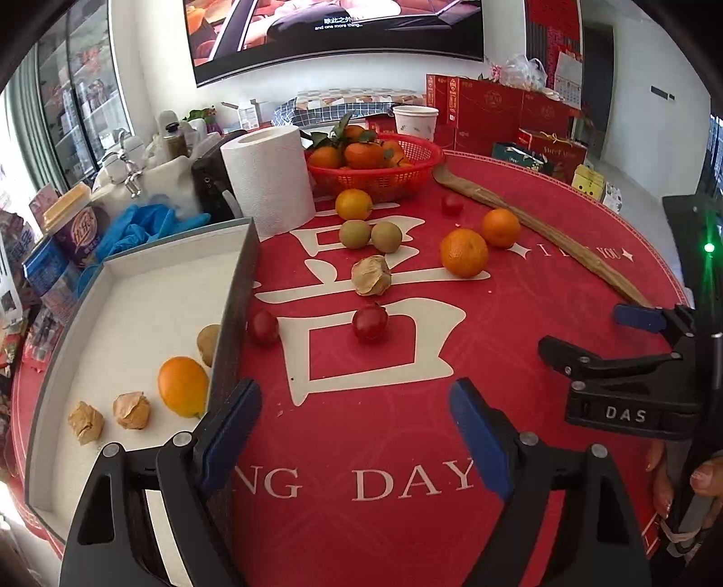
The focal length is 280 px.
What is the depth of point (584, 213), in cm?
28.0
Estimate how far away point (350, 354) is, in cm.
17.0
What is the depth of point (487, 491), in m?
0.107
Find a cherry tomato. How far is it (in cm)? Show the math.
Position in the image: (370, 320)
Edges: (353, 331), (387, 314)
Apparent size = √((387 − 353)² + (331 − 314)²) = 38 px
Real size ≈ 2.2 cm
Distance from the camera = focal length × real size / apparent size = 280 × 2.2 / 38 = 16.2 cm
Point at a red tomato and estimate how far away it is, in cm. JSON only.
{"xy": [453, 202], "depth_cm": 25.7}
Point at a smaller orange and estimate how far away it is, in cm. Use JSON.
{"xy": [500, 225], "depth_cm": 20.8}
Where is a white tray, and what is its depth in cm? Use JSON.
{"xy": [144, 310], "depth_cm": 20.9}
